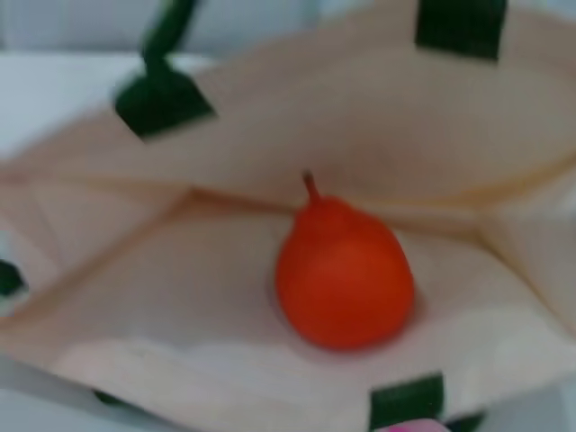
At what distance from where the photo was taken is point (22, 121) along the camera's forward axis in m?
0.535

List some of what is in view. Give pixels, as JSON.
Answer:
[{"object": "peach", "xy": [409, 425]}, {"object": "orange", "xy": [344, 274]}]

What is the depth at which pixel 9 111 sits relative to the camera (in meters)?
0.548

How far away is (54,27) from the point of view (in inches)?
26.33

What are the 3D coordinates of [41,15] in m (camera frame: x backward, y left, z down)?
(-0.658, 0.302, -0.241)

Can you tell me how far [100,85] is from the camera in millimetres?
624

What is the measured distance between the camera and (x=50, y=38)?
26.57 inches

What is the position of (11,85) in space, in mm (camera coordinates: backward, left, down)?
(-595, 306, -143)

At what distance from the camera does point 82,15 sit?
2.182 feet

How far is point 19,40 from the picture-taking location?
66.4 centimetres

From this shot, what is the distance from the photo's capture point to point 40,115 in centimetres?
55.0
